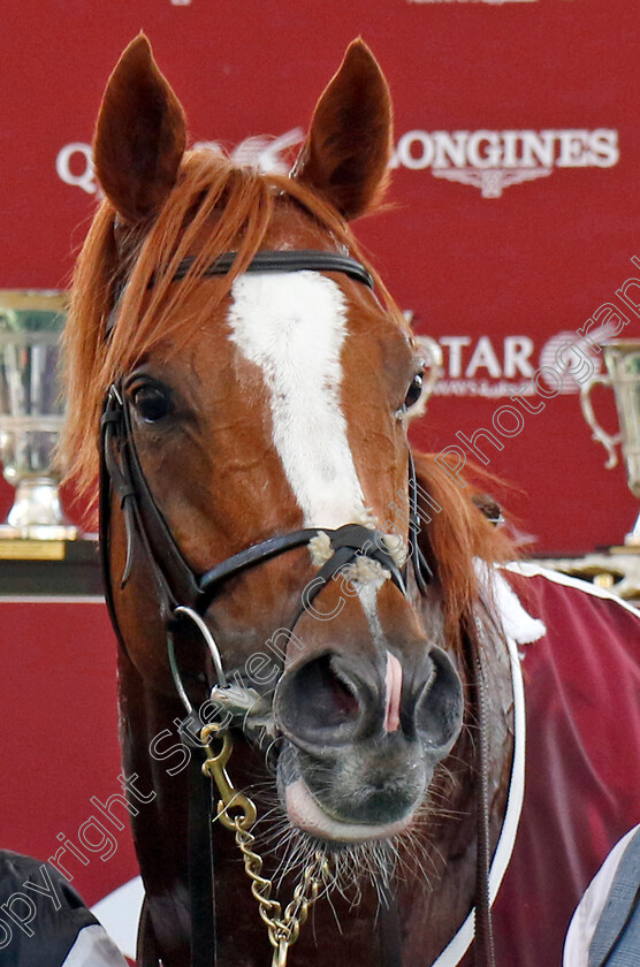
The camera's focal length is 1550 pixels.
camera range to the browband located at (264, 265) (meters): 1.26
